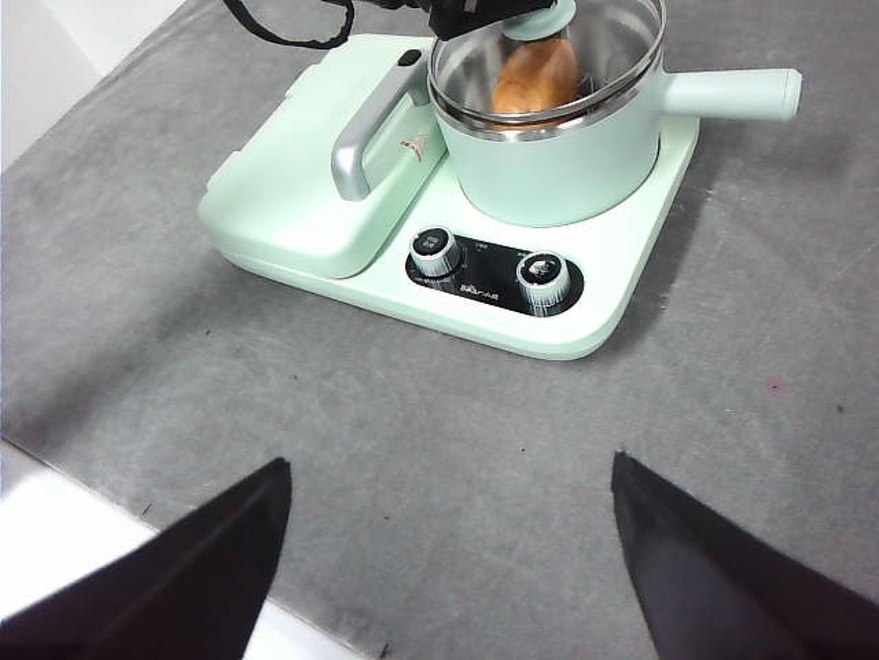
Prompt: After releasing the knob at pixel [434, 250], which way in the camera image should the wrist move to get to the lid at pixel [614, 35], right or left?
Response: Right

Prompt: For an observer opposite the camera and looking at it, does the knob appear to the left of the lid?
Response: No

Prompt: In standard image coordinates, where y grows downward, which of the knob or the lid has the smaller y value?
Response: The lid

